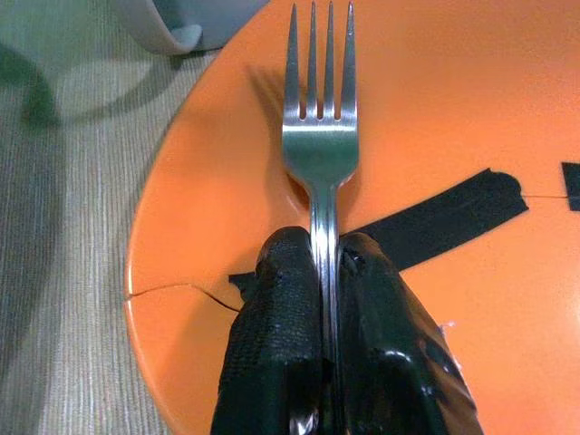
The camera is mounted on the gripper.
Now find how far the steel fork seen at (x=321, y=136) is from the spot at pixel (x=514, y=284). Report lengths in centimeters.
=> ~7.1 centimeters
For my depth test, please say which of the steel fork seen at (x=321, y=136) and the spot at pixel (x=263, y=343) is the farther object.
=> The steel fork seen at (x=321, y=136)
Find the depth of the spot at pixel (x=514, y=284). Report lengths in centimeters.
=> ~10.5 centimeters
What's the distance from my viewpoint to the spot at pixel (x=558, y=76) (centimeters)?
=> ~12.9 centimeters
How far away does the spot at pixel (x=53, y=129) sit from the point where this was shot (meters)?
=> ~0.148 meters
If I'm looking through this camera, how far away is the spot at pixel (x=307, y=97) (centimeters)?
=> ~12.3 centimeters
